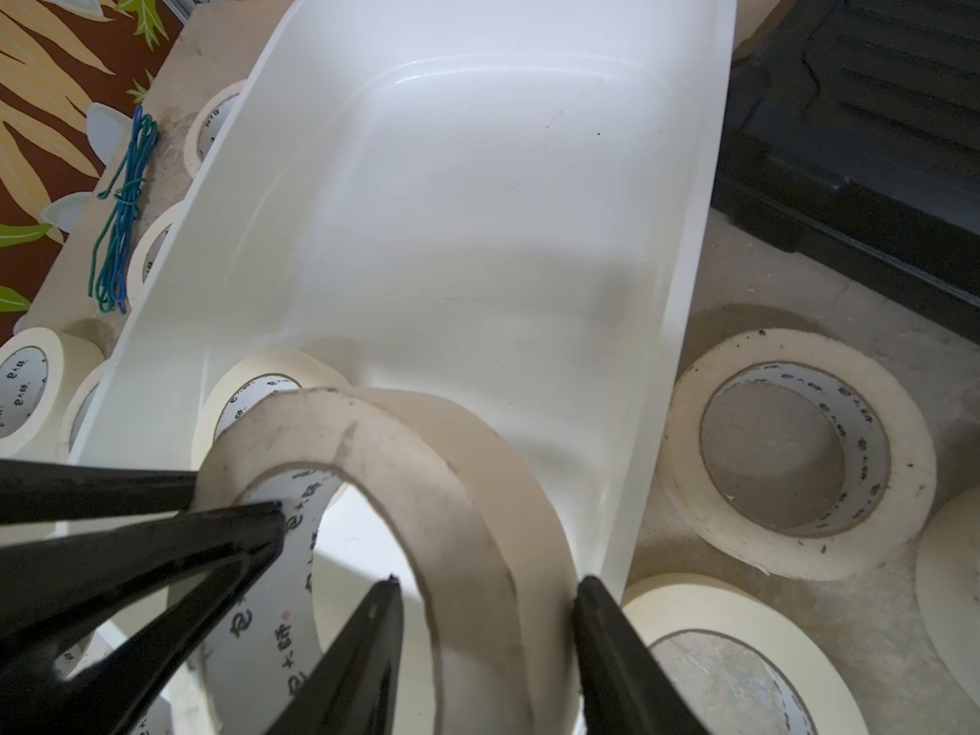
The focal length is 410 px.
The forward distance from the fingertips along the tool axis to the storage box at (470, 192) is 29.8 centimeters.
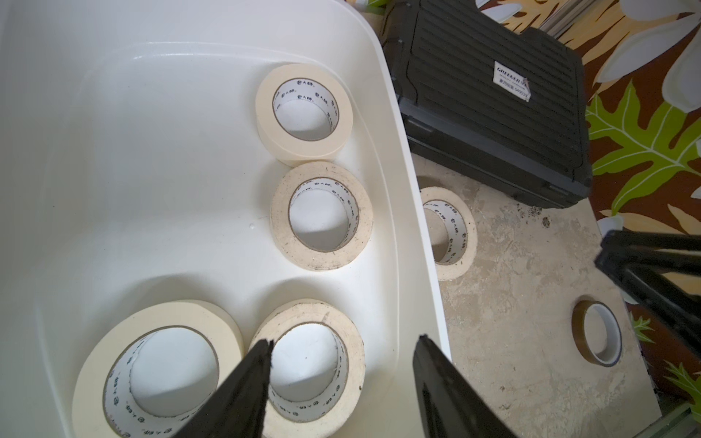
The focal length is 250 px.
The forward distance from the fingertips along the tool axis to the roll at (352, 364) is 9.5 centimeters.
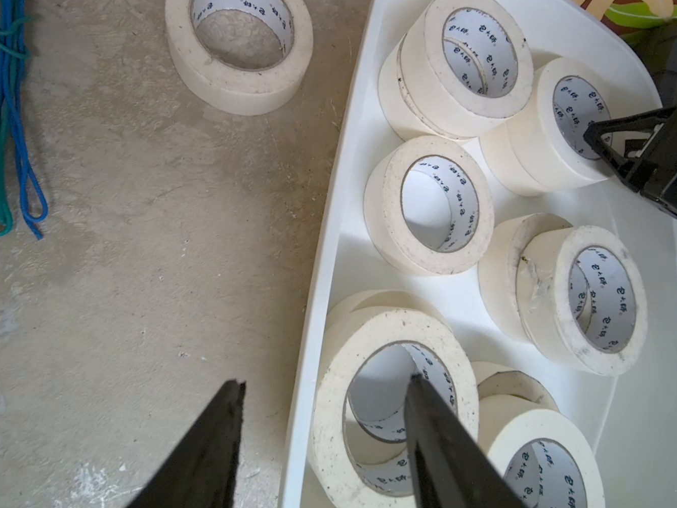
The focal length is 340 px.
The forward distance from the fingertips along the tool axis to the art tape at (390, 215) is 17.9 centimeters.
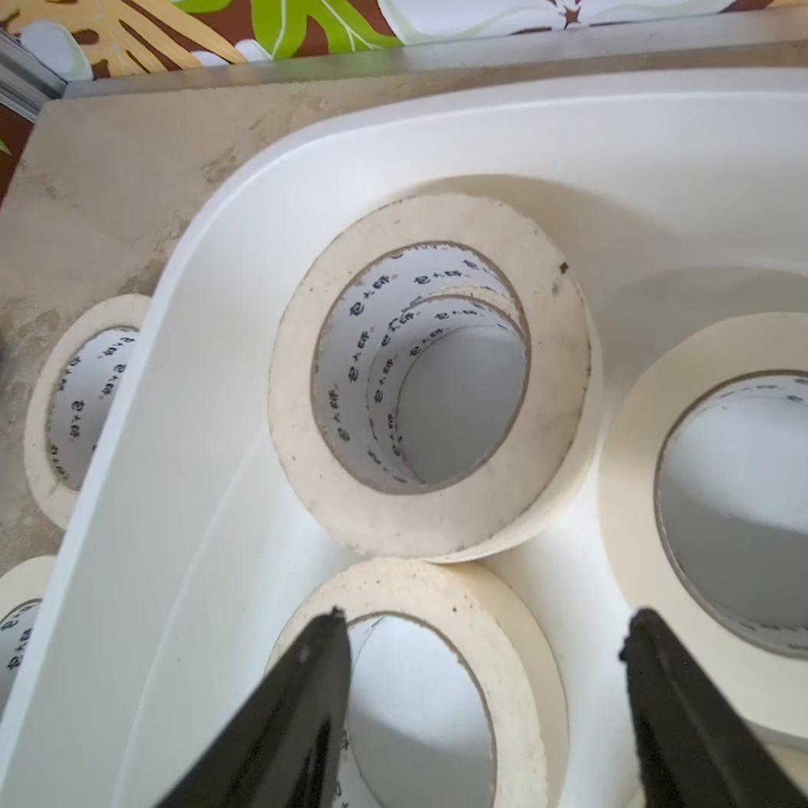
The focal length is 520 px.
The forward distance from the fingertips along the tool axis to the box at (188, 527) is 9.3 centimeters.
